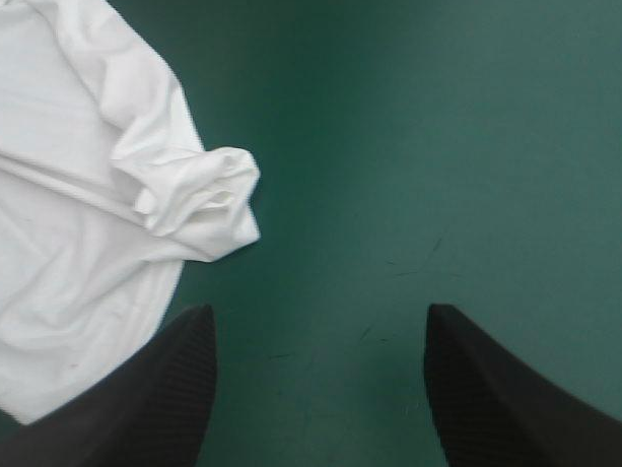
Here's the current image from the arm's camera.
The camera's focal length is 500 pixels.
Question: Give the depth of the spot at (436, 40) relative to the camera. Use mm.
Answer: Maybe 411 mm.

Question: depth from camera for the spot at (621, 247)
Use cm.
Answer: About 35.1 cm.

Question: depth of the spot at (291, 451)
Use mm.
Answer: The depth is 362 mm.

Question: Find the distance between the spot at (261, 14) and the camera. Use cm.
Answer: About 44.6 cm.

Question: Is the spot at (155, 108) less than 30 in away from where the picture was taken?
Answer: yes

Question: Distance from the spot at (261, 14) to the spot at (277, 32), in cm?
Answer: About 2.6 cm, straight-line.

